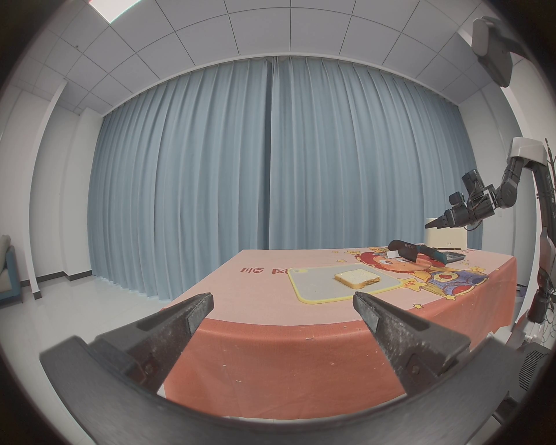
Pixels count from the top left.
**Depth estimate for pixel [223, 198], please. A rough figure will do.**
1.3 m

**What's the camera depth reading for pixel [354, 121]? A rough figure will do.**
1.2 m

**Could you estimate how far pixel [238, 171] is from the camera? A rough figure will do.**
1.2 m

